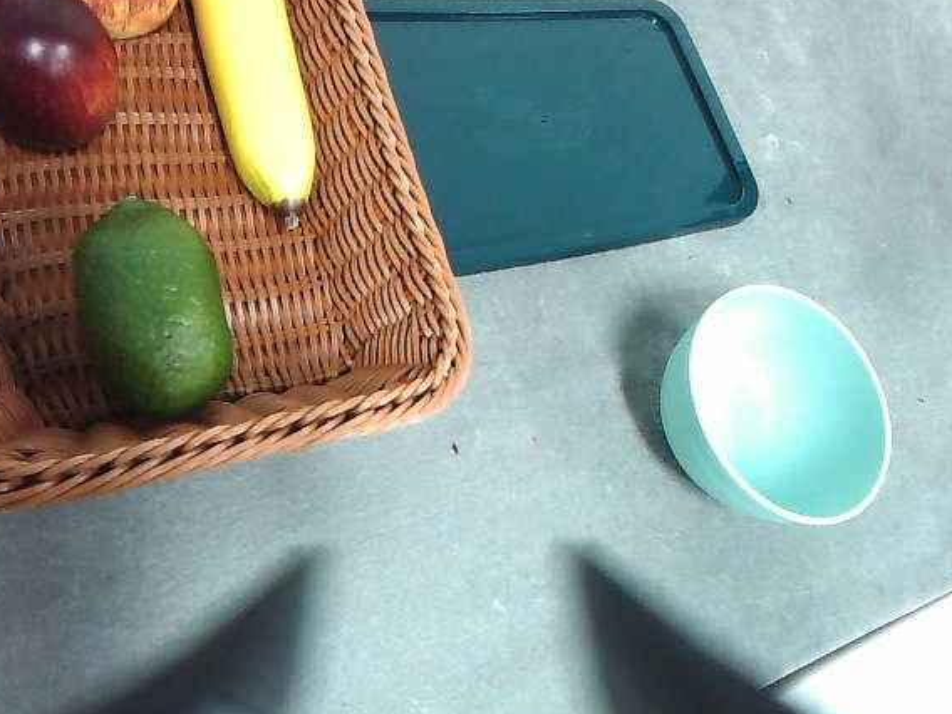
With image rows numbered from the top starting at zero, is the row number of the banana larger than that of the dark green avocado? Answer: no
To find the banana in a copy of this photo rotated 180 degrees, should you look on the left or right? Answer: right
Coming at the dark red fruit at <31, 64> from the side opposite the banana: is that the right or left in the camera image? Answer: left
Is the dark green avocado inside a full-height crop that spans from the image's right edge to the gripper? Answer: no
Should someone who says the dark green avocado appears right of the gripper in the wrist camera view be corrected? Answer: yes
